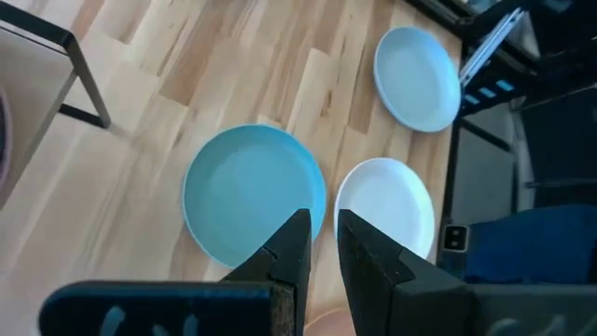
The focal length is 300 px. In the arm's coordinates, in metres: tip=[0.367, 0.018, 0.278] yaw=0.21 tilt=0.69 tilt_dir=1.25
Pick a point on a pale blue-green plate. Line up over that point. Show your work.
Pale blue-green plate: at (254, 178)
Going straight down, the gripper lands at: (218, 237)
Error right in the image ≈ 0.043 m
Error up in the image ≈ 0.076 m
Image right, in the arm's axes = (cos(yaw), sin(yaw)) = (cos(0.21), sin(0.21)) = (0.978, 0.208)
Image up, in the arm's axes = (-sin(yaw), cos(yaw)) = (-0.208, 0.978)
Move = error right · image right + error up · image up = 0.043 · (0.978, 0.208) + 0.076 · (-0.208, 0.978) = (0.026, 0.083) m
Goal = tip + move = (0.367, 0.018) + (0.026, 0.083) = (0.393, 0.101) m
Length of the move = √(0.026² + 0.083²) = 0.087 m
Lined up to begin with (within 0.02 m)? 0.087 ≥ 0.02, so no
